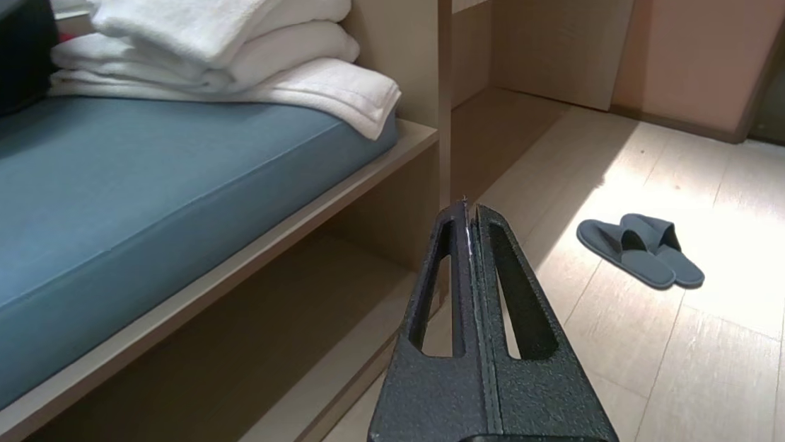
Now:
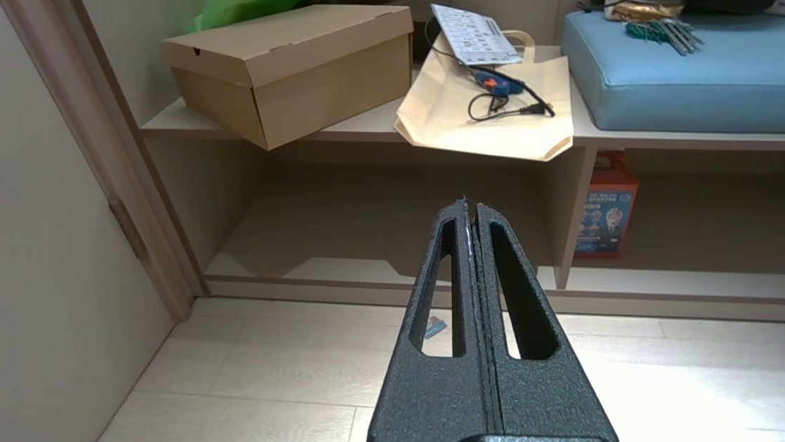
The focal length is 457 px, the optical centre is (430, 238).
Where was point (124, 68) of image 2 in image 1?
out of view
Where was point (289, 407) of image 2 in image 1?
out of view
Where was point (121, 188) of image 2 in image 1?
out of view
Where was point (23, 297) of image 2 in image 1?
out of view
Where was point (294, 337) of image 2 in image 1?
out of view
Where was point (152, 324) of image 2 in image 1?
out of view
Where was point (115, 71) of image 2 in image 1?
out of view
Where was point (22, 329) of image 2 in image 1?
out of view
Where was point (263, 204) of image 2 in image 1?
hidden
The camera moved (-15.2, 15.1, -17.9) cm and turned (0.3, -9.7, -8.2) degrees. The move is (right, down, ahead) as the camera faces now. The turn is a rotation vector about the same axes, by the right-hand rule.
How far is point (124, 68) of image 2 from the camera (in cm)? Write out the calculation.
In image 1: out of view, so can't triangulate
Depth ≈ 75.7 cm
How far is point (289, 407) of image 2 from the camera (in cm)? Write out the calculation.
In image 1: out of view, so can't triangulate
Depth ≈ 82.8 cm
